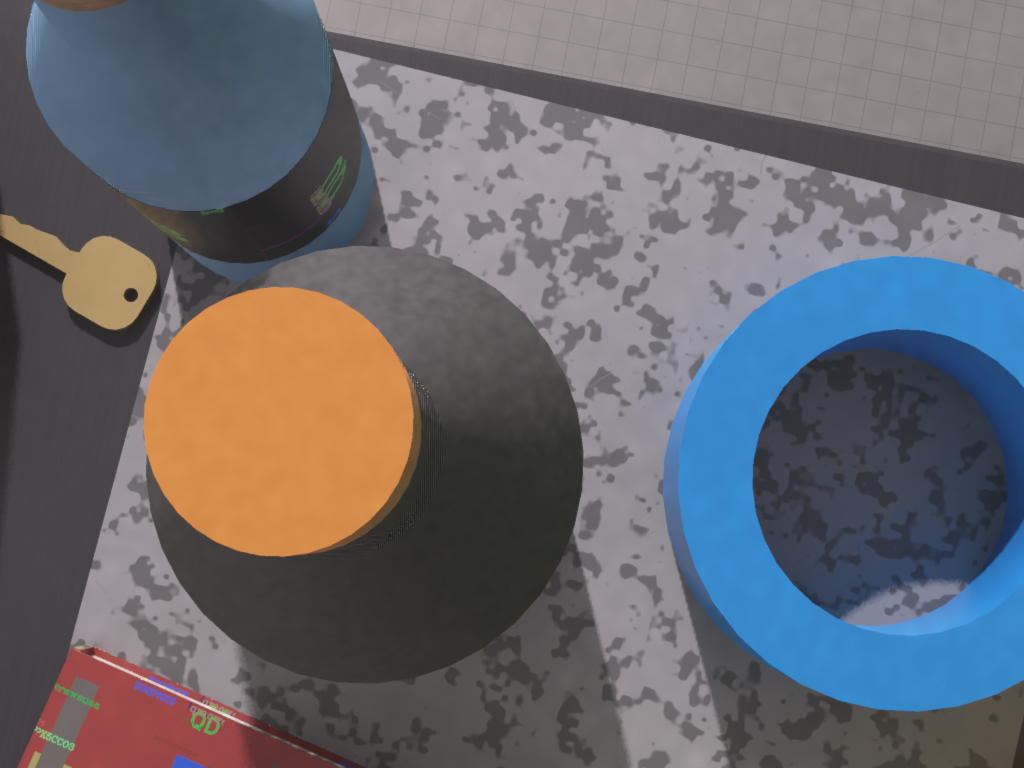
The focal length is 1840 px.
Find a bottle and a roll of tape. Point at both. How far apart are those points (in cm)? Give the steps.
Bottle: at (338, 448), depth ≈ 20.4 cm
Roll of tape: at (718, 496), depth ≈ 45.6 cm
Difference across the image ≈ 7.3 cm
Depth difference = 45.6 − 20.4 = 25.2 cm
Total distance = √(difference across the image² + depth difference²) = √(7.3² + 25.2²) = 26.2 cm
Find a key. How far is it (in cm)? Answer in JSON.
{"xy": [93, 273], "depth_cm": 50.6}
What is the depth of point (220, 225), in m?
0.413
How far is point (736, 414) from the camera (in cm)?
45.7
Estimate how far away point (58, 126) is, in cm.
36.7
